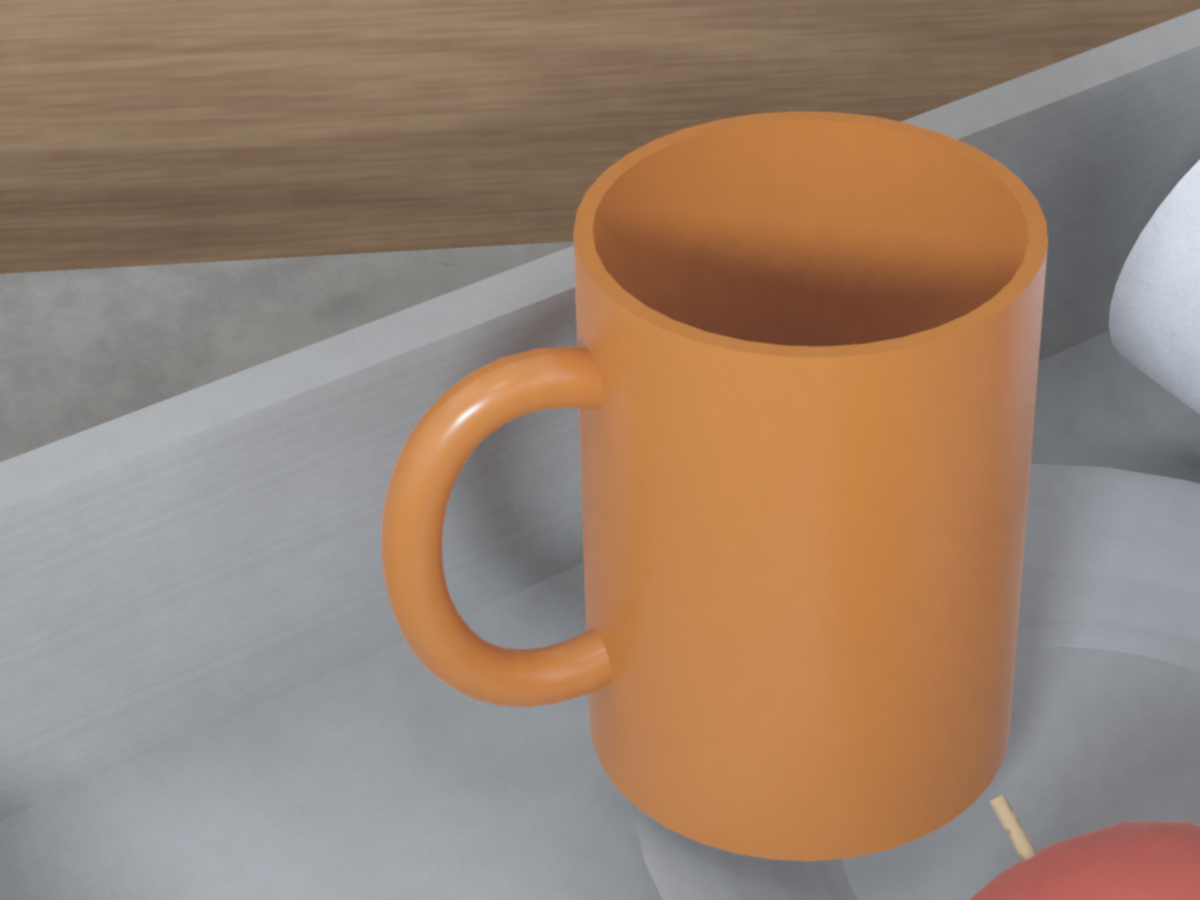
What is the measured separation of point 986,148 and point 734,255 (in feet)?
0.33

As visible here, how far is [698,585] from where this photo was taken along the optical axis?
1.546ft

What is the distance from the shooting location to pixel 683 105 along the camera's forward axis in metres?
0.91

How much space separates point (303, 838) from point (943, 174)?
16.5 centimetres

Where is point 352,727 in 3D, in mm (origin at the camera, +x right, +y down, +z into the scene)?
(-46, 52, 552)

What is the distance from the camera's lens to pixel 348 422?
525 millimetres

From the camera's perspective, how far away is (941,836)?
0.53 meters

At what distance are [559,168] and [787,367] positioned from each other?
0.48 m

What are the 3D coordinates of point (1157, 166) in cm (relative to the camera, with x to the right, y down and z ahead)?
(12.0, -6.1, 63.4)

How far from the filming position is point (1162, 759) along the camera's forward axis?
552 mm

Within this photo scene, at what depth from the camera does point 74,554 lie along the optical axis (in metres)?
0.50

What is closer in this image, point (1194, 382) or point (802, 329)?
point (802, 329)

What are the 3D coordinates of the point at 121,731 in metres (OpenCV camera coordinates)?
(-0.087, 0.051, 0.535)

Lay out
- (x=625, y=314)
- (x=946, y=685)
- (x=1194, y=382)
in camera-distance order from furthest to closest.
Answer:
(x=1194, y=382), (x=946, y=685), (x=625, y=314)

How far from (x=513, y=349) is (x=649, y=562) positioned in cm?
7.8

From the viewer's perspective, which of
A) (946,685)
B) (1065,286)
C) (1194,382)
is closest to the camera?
(946,685)

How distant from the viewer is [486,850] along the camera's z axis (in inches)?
20.89

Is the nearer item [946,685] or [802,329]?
[946,685]

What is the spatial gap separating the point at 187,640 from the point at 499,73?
0.39 metres

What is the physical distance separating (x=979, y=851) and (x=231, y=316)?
21.7 cm

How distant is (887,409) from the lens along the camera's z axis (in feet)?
1.47

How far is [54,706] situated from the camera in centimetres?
52.1
